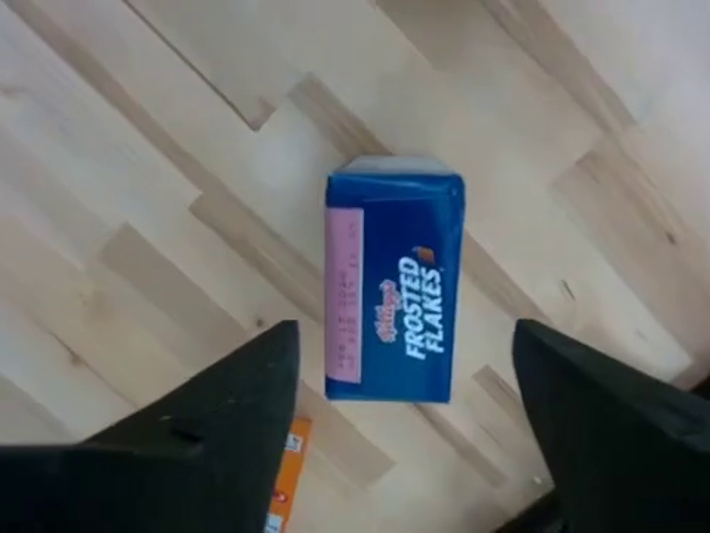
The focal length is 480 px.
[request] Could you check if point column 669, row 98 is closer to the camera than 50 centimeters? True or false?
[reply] true
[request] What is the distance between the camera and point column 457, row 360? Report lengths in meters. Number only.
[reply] 0.274
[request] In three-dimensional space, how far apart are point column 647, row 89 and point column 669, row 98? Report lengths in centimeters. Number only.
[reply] 1.2
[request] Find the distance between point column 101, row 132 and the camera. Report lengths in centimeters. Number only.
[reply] 26.2
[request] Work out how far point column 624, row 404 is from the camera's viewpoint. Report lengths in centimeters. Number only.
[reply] 6.7
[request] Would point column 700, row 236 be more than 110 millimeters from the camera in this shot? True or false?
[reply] true
